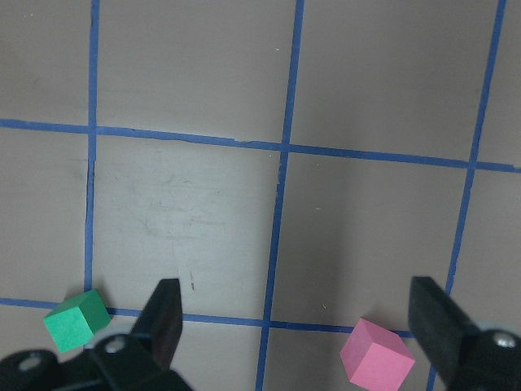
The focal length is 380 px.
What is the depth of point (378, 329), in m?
0.50
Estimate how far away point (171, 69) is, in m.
0.45
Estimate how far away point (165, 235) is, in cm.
48.4
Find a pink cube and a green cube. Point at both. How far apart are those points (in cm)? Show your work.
Pink cube: at (377, 358), depth ~ 46.2 cm
Green cube: at (73, 322), depth ~ 45.1 cm
Difference in the image plane ~ 36.7 cm
Depth difference = 46.2 - 45.1 = 1.1 cm
Straight-line distance = sqrt(difference in the image plane**2 + depth difference**2) = sqrt(36.7**2 + 1.1**2) = 36.7 cm
